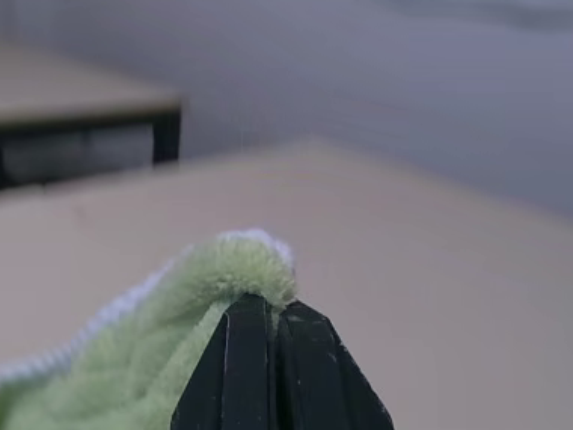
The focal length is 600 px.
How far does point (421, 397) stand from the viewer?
44.8cm

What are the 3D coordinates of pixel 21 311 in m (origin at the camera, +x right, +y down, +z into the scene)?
(-0.229, 0.083, 0.486)

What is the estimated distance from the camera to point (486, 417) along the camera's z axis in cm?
43.8

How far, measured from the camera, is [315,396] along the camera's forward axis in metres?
0.089

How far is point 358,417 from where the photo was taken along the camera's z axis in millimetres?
86

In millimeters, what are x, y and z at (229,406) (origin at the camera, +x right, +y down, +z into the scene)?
(-8, 29, 86)

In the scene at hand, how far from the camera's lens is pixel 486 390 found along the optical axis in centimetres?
46.9

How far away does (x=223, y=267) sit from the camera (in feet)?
0.423

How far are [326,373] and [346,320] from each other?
1.503 ft

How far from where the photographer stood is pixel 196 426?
0.275 feet

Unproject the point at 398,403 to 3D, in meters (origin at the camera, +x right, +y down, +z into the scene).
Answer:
(0.082, 0.139, 0.438)

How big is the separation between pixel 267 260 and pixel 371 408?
4.6 centimetres

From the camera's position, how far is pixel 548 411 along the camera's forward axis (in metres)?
0.455

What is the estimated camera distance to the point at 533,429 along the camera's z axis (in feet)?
1.417
